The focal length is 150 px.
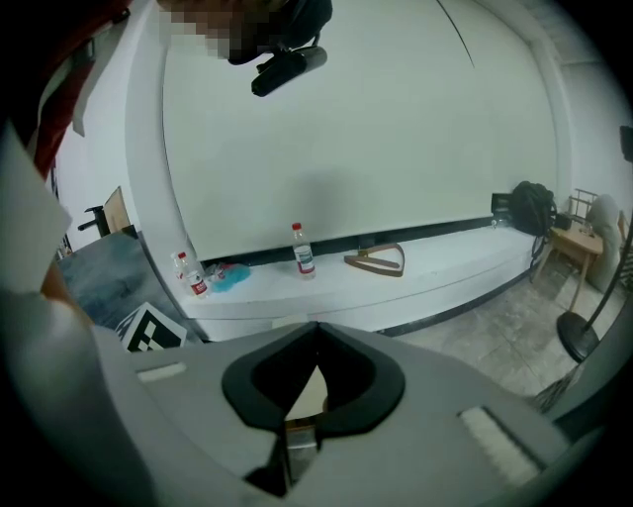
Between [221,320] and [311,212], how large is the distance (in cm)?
64.6

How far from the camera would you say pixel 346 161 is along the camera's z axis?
52.2cm

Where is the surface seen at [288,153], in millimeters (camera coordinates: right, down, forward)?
(-115, -368, 508)

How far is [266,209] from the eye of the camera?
1.946 feet

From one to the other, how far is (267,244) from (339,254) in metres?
0.35

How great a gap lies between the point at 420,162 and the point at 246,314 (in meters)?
0.98

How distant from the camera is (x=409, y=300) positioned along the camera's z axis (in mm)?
557

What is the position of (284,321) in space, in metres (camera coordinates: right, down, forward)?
(-0.100, 0.208, 0.410)

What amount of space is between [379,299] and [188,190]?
0.97 meters

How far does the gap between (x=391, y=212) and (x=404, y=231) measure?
208 mm

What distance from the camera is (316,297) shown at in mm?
528

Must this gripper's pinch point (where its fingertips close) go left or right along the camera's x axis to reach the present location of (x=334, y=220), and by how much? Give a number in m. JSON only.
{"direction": "right", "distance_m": 0.075}

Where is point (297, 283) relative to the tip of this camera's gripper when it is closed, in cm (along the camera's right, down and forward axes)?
(-7.9, 8.1, 48.5)

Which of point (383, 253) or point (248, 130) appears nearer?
point (248, 130)

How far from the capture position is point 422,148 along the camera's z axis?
48.6 centimetres

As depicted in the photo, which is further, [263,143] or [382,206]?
[382,206]

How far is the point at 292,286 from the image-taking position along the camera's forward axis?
579mm

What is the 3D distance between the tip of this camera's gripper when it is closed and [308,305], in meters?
0.46

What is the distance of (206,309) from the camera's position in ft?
1.86

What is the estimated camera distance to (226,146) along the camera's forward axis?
1.581 ft

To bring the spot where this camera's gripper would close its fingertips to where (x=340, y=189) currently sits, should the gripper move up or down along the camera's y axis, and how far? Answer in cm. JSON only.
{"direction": "up", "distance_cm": 29.4}

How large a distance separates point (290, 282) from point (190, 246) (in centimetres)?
58.9

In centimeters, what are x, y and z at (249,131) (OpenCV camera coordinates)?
(-26.9, -46.7, 46.4)

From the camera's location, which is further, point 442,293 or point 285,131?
point 442,293

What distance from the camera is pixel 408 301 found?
55.8cm
